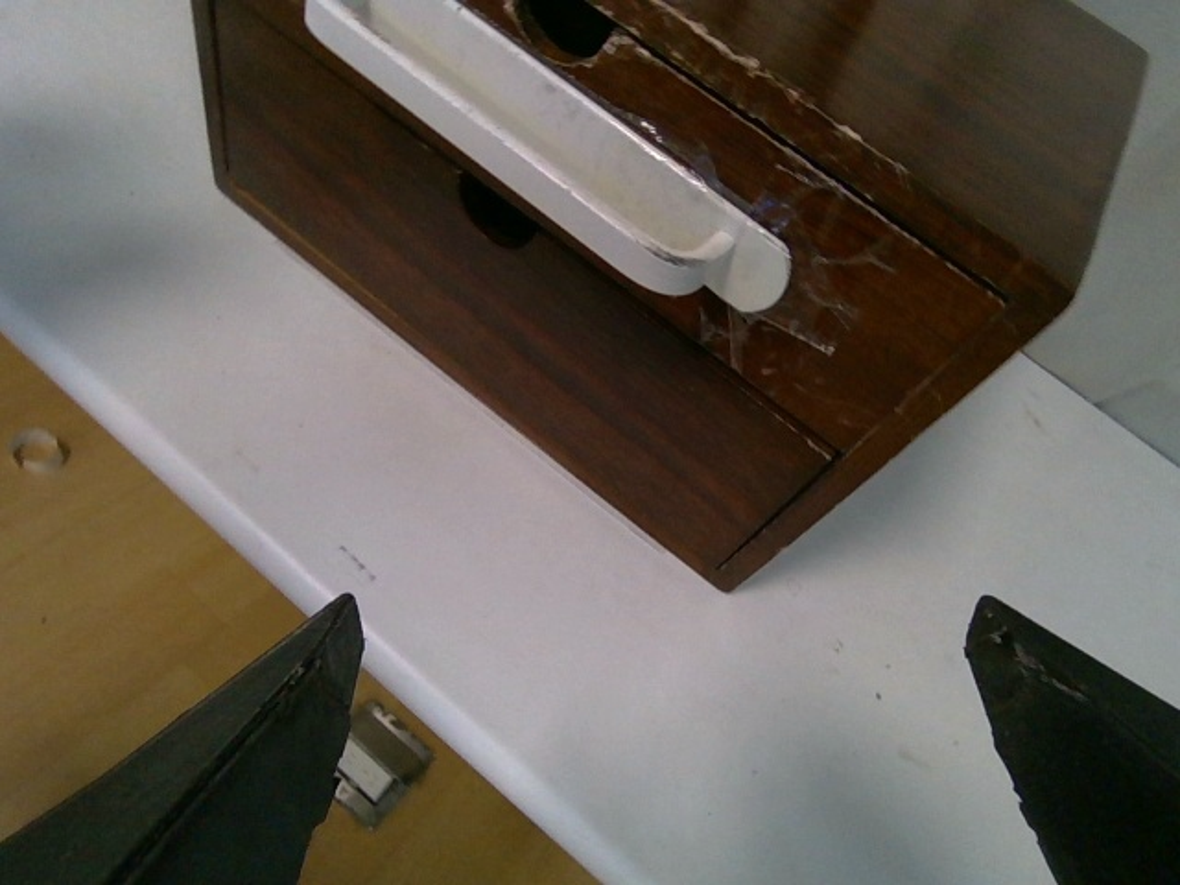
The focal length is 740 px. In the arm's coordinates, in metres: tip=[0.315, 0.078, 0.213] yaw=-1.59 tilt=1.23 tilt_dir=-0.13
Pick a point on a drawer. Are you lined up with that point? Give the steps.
Drawer: pixel (885, 314)
Where the gripper would land if lowered vertically: (423, 880)
Error right in the image ≈ 0.095 m
Error up in the image ≈ 0.130 m
Image right, in the arm's axes = (cos(yaw), sin(yaw)) = (cos(-1.59), sin(-1.59)) = (-0.019, -1.000)
Image up, in the arm's axes = (-sin(yaw), cos(yaw)) = (1.000, -0.019)
Move = error right · image right + error up · image up = 0.095 · (-0.019, -1.000) + 0.130 · (1.000, -0.019) = (0.128, -0.097) m
New position = tip + move = (0.315, 0.078) + (0.128, -0.097) = (0.443, -0.019) m
Length of the move = √(0.128² + (-0.097)²) = 0.161 m
Lined up (within 0.02 m)? 0.161 ≥ 0.02, so no
